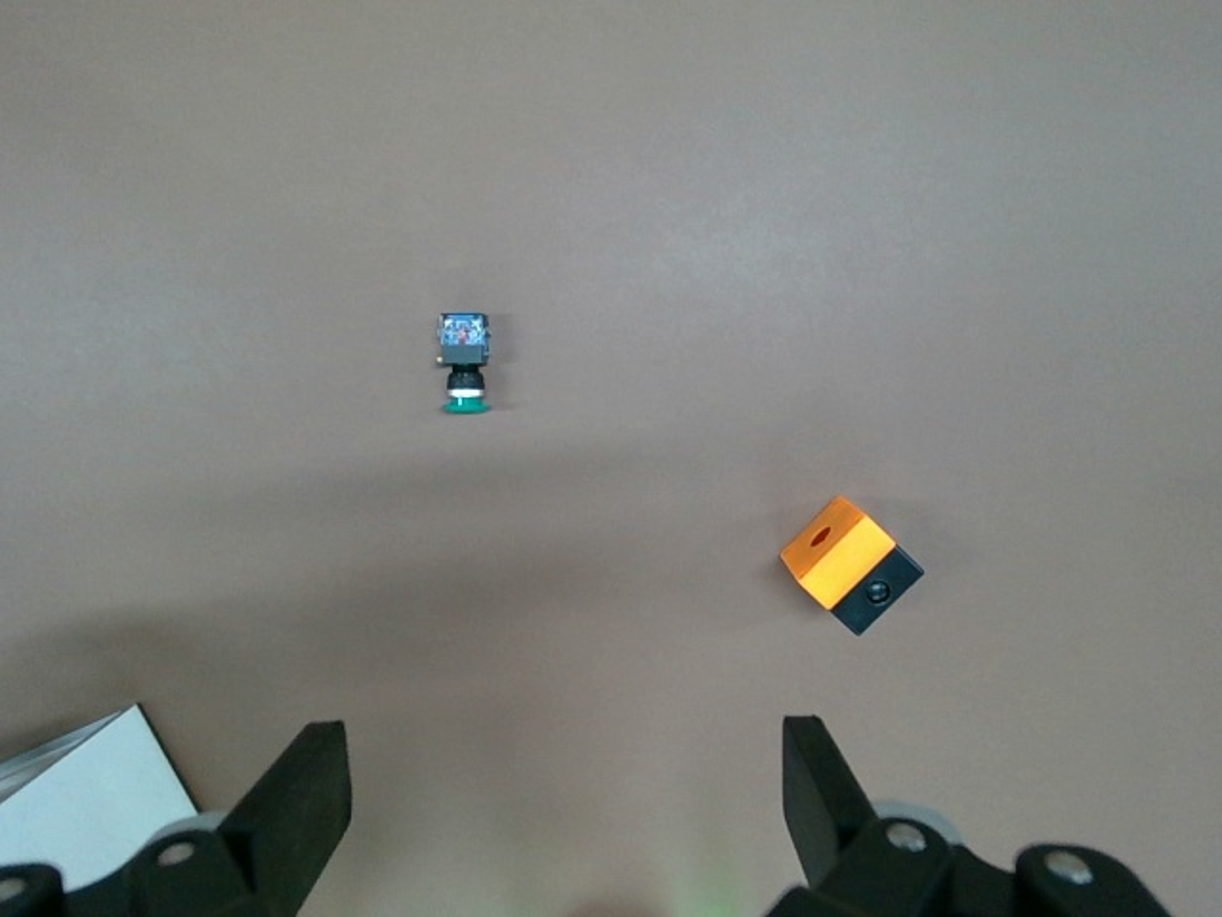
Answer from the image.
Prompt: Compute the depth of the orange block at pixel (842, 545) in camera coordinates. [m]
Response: 0.552

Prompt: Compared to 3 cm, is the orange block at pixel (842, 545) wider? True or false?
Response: True.

